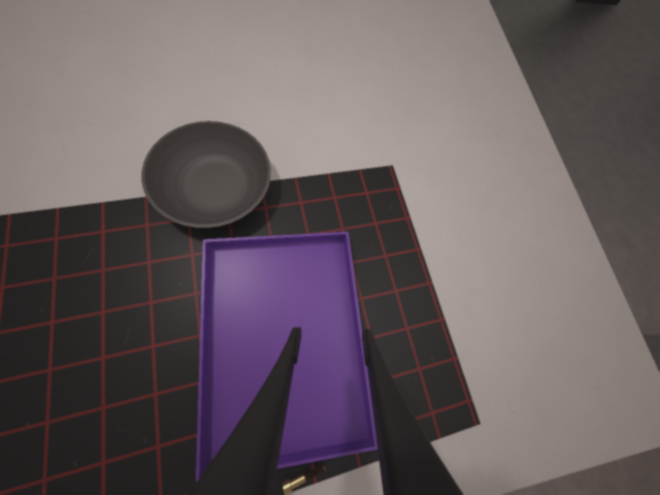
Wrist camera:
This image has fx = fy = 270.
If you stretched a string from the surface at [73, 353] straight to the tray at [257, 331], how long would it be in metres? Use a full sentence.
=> The segment joining the surface at [73, 353] and the tray at [257, 331] has a length of 0.152 metres.
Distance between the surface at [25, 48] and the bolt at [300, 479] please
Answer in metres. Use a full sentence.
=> From the surface at [25, 48] to the bolt at [300, 479] it is 0.545 metres.
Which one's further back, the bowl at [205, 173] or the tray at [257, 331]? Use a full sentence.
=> Between the tray at [257, 331] and the bowl at [205, 173], the one that lies farther from the camera is the bowl.
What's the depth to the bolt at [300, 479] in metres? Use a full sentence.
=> The range from the camera to the bolt at [300, 479] is 0.218 metres.
